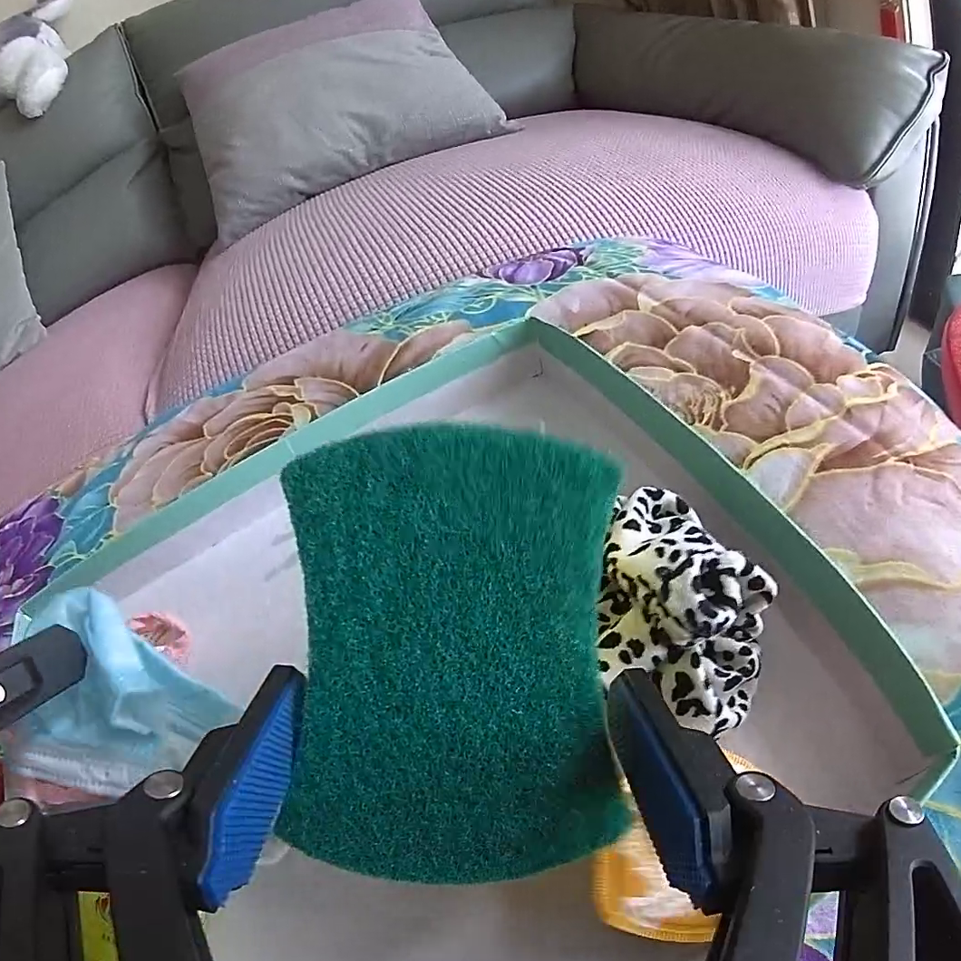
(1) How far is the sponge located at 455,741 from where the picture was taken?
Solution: About 10.2 cm.
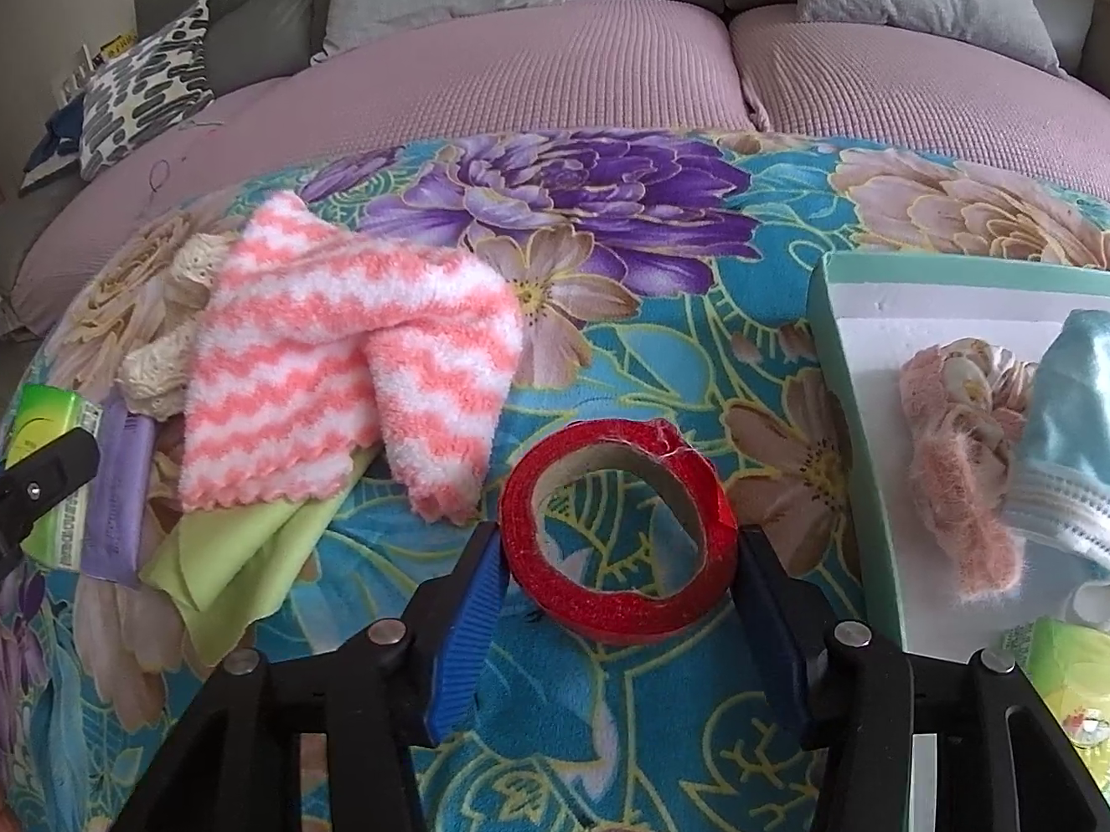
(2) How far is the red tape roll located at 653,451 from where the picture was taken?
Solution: About 12.2 cm.
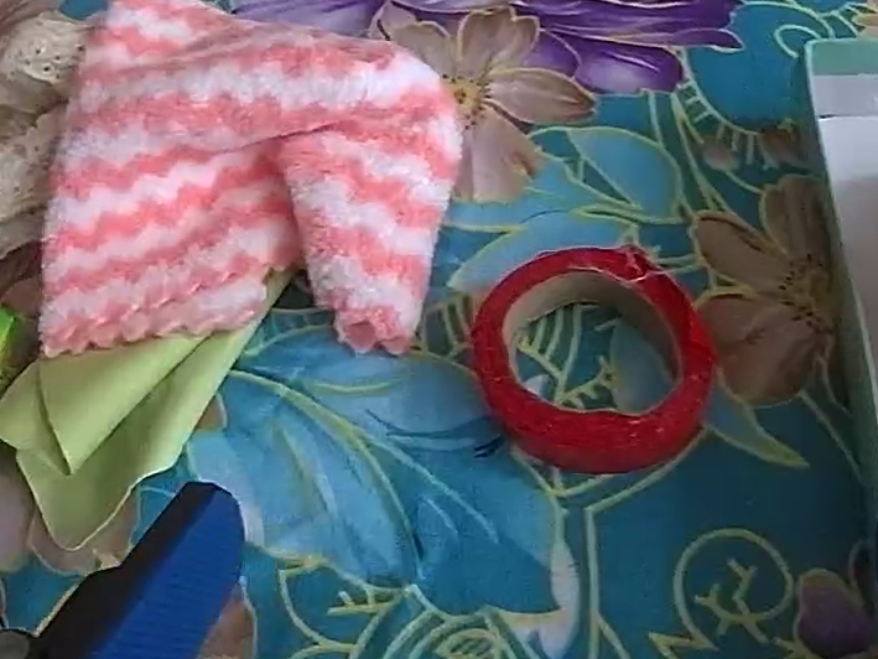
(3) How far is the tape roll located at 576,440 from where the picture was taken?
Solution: About 16.3 cm.
